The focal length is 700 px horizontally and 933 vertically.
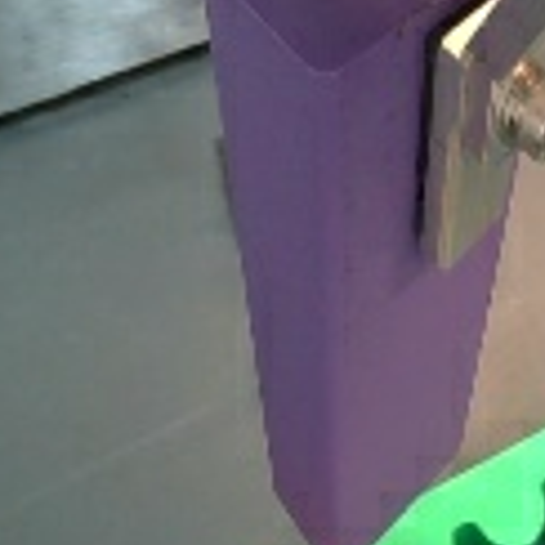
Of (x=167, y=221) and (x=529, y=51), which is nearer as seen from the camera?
(x=529, y=51)

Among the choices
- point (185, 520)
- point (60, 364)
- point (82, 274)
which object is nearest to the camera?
point (185, 520)

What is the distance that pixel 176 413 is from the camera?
416 mm

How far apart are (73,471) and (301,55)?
0.322 m

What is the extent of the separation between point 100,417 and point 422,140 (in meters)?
0.314

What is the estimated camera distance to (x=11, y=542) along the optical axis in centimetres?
38.6

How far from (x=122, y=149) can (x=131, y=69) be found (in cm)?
6.6

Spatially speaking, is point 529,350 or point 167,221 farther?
point 167,221

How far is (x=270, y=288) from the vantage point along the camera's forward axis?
172mm

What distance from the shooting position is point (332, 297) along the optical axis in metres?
0.153

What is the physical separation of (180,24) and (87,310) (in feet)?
0.686

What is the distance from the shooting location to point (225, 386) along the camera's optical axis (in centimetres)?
42.3

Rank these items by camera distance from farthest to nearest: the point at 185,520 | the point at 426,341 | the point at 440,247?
the point at 185,520
the point at 426,341
the point at 440,247

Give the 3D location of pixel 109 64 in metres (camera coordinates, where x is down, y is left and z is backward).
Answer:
(-0.121, 0.125, -0.573)

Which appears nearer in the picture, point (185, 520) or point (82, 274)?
point (185, 520)

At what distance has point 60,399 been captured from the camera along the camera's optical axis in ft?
1.409

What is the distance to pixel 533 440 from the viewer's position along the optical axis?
0.326 m

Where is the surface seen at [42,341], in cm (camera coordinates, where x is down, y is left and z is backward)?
(3.3, 14.1, -45.4)

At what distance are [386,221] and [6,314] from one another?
37.0 cm

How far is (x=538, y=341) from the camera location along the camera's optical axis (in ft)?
1.362

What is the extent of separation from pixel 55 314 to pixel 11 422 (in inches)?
2.39

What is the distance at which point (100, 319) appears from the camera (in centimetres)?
45.8

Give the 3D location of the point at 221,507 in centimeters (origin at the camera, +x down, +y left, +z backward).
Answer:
(9.6, 2.7, -38.2)
